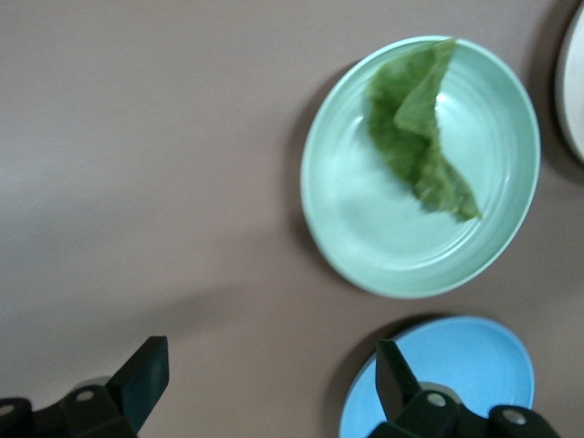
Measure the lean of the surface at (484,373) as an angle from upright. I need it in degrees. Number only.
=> 85
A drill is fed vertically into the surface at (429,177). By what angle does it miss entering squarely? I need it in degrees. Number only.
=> 55
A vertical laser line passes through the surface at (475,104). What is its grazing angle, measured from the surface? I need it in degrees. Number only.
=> 71
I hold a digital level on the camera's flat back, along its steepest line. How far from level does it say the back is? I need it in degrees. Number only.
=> 16
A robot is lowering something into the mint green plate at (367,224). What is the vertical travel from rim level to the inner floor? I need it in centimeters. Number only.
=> 2.3
